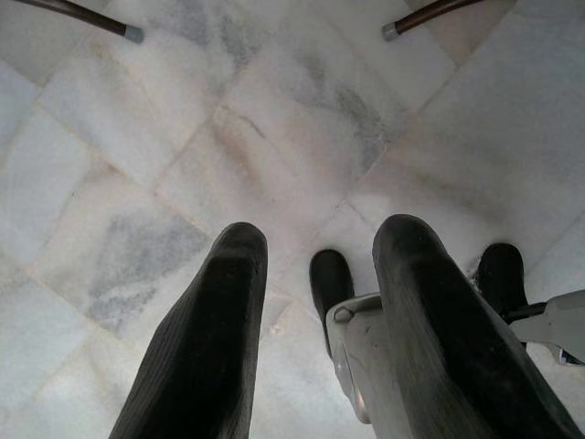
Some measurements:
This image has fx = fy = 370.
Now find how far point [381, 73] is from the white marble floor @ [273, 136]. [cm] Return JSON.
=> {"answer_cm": 21.8}
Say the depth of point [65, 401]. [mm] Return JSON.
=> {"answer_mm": 684}
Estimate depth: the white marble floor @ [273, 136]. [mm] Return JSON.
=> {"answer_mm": 663}
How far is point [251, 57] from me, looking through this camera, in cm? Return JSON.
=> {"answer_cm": 66.6}
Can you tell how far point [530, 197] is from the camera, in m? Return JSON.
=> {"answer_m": 0.643}
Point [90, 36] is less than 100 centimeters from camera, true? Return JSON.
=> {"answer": true}
